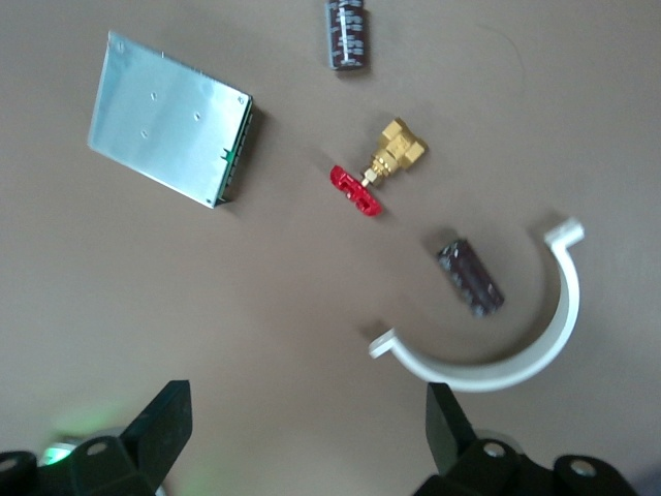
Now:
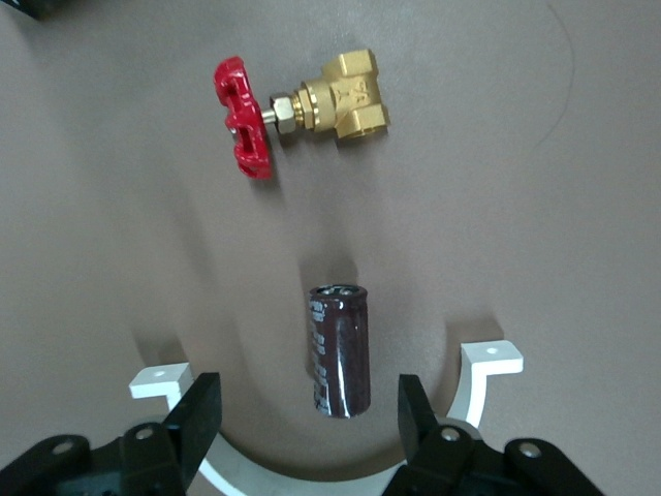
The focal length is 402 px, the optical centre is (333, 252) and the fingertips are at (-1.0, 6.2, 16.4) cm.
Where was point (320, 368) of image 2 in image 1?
[464, 293]
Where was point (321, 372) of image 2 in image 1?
[465, 295]
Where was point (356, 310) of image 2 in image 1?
[466, 251]
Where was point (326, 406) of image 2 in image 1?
[478, 313]
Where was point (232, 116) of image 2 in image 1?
[352, 196]
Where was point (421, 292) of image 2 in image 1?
[501, 220]
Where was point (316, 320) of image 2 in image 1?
[447, 269]
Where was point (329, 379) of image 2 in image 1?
[472, 296]
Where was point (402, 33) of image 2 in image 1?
[405, 94]
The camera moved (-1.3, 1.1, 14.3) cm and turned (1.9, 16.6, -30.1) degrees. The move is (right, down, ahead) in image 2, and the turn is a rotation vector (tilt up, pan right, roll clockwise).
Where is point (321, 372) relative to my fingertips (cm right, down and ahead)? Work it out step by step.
Same point in image 1: (465, 295)
Lens distortion: small
Corrected for the turn = (465, 295) rotated by (-1.9, -16.6, 30.1) degrees = (309, 335)
Parallax in y = 335 - 372 = -37 px
Pixels from centre = 335 - 252 = 83 px
Depth = (focal length × move down - pixels from centre × move ahead) / parallax = (402 × 1.1 - 83 × 14.3) / (-37) = (442.2 - 1186.9) / (-37) = -744.7 / (-37) = 20.1 cm
Right of the camera = (x - centre x) × depth / focal length = (321 - 333) × 20.1 / 402 = -0.6 cm
Down from the camera = (y - centre y) × depth / focal length = (372 - 252) × 20.1 / 402 = 6.0 cm
From the fingertips = (right, down, depth) - fingertips = (-0.6, 6.0, 20.1) - (-1.0, 6.2, 16.4) = (0.4, -0.2, 3.7) cm
If I closed now, would that point be between the fingertips? no
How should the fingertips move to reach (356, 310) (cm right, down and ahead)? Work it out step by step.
Same point in image 1: (466, 251)
Lens distortion: small
Corrected for the turn = (466, 251) rotated by (-1.9, -16.6, 30.1) degrees = (330, 298)
Parallax in x = 330 - 356 = -26 px
Pixels from centre = 330 - 333 = -3 px
Depth = (focal length × move right - pixels from centre × move ahead) / parallax = (402 × (-1.3) - (-3) × 14.3) / (-26) = (-522.6 - (-42.9)) / (-26) = -479.7 / (-26) = 18.4 cm
Right of the camera = (x - centre x) × depth / focal length = (356 - 333) × 18.4 / 402 = 1.1 cm
Down from the camera = (y - centre y) × depth / focal length = (310 - 252) × 18.4 / 402 = 2.7 cm
From the fingertips = (right, down, depth) - fingertips = (1.1, 2.7, 18.4) - (-1.0, 6.2, 16.4) = (2.1, -3.5, 2.0) cm
If I closed now, would that point be between the fingertips? no
